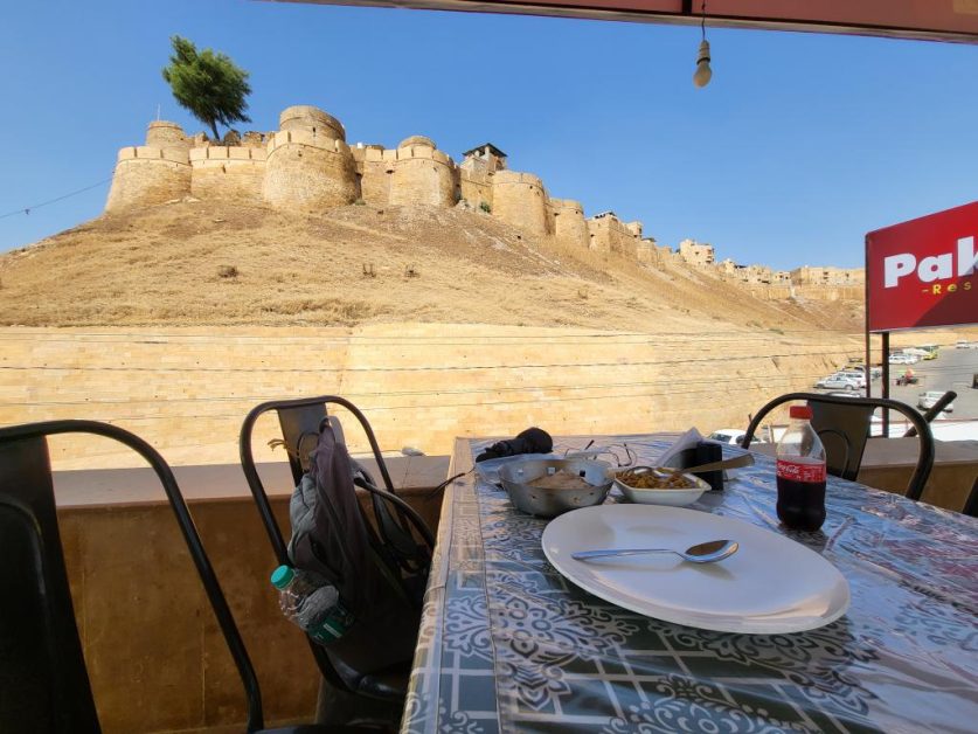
Q1. Can u tell how long the coca-cola bottle @ (800, 473) is
Give it in inches. Number only.
A1. 6.0

Q2. How far is the metal bowl @ (555, 497) from where the picture was taken in inches? Number only.
A2. 26.0

Q3. Which is bigger, really: the white oval plate @ (699, 589) or the bowl of yellow food @ (659, 486)?
A3. white oval plate

Q4. How far does the metal spoon @ (686, 555) extend at its longest in inches? Number only.
A4. 6.8

Q5. the coca-cola bottle @ (800, 473), width
Give it in inches. Number only.
A5. 2.3

